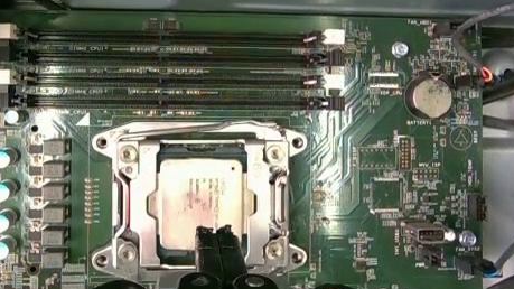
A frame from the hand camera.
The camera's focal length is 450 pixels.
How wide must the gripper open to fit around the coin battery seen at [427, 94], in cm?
For the coin battery seen at [427, 94], the width is 2.3 cm.
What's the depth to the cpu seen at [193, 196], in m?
The range from the camera to the cpu seen at [193, 196] is 0.208 m.
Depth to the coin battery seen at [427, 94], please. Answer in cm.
From where the picture was taken, the coin battery seen at [427, 94] is about 21.7 cm away.
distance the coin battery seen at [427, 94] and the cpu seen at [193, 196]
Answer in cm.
The cpu seen at [193, 196] lies at a distance from the coin battery seen at [427, 94] of about 12.5 cm.
